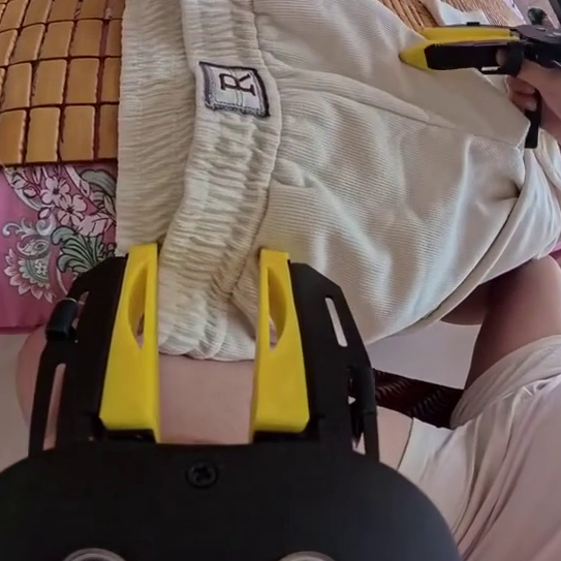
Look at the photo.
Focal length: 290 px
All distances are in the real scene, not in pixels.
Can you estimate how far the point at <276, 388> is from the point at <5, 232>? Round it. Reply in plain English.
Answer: It's about 20 centimeters.
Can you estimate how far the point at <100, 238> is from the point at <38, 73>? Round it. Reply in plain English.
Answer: It's about 14 centimeters.
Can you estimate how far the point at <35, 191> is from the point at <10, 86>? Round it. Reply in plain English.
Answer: It's about 9 centimeters.
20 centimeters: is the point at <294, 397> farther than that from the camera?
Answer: no
